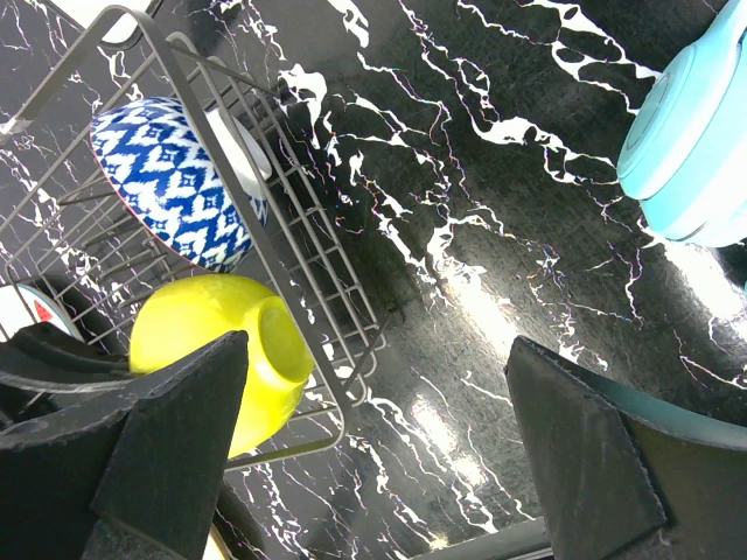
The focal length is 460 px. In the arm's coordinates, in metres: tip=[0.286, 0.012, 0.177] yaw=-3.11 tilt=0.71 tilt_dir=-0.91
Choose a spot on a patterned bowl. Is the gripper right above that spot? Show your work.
Patterned bowl: at (156, 163)
Spot straight below the gripper: (495, 242)
Error right in the picture: about -0.138 m
Error up in the picture: about 0.054 m
Picture right, in the arm's axes = (cos(yaw), sin(yaw)) = (cos(-3.11), sin(-3.11)) = (-1.000, -0.032)
Picture up, in the arm's axes = (-sin(yaw), cos(yaw)) = (0.032, -1.000)
Move = error right * picture right + error up * picture up = -0.138 * (-1.000, -0.032) + 0.054 * (0.032, -1.000) = (0.140, -0.050) m
New position = tip + move = (0.286, 0.012) + (0.140, -0.050) = (0.426, -0.038) m
Distance to move = sqrt(0.140^2 + (-0.050)^2) = 0.149 m
Lined up (within 0.02 m)? 0.149 >= 0.02, so no
